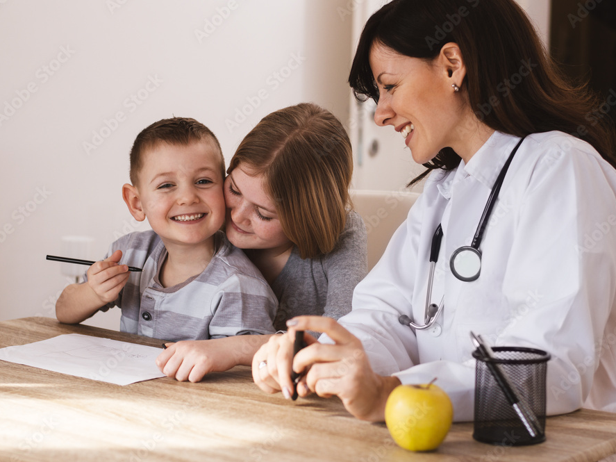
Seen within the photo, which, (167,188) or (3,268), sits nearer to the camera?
(167,188)

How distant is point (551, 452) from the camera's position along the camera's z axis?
79 centimetres

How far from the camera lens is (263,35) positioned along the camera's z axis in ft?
11.8

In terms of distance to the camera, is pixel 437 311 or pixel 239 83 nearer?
pixel 437 311

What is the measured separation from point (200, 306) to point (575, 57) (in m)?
4.38

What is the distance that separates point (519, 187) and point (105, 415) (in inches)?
30.9

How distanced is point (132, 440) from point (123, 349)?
55cm

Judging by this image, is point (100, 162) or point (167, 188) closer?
point (167, 188)

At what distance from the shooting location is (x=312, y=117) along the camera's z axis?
169 centimetres

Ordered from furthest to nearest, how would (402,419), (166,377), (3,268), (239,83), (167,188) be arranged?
(239,83)
(3,268)
(167,188)
(166,377)
(402,419)

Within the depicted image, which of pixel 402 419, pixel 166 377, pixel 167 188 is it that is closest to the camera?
pixel 402 419

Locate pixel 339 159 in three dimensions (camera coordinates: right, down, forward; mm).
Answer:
(81, -185, 1662)

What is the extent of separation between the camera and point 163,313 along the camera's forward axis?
156cm

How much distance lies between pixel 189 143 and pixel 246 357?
61 cm

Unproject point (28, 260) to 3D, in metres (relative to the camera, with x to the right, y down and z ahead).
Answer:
(-1.11, 0.12, 2.56)

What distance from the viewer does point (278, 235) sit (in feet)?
5.33

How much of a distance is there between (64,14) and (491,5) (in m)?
1.95

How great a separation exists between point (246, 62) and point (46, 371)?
259cm

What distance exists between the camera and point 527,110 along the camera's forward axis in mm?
1265

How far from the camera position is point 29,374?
3.79ft

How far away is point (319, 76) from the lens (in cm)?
402

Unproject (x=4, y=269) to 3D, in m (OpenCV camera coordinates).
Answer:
(-1.16, 0.15, 2.46)

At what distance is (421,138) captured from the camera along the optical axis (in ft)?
4.34
